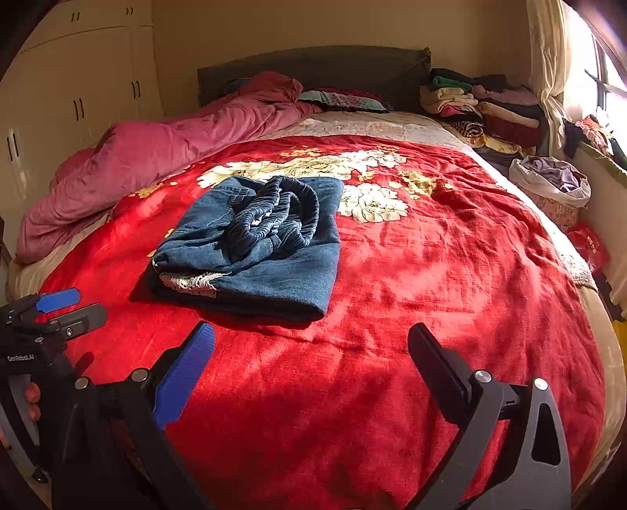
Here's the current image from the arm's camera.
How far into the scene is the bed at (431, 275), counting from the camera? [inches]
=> 8.3 inches
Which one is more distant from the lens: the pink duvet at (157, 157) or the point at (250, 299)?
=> the pink duvet at (157, 157)
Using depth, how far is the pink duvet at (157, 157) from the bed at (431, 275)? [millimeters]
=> 654 millimeters
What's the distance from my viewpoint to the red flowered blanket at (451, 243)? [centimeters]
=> 24.0 centimeters
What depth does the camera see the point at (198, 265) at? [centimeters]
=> 19.1 centimeters
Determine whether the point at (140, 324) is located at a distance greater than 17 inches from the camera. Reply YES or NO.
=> NO
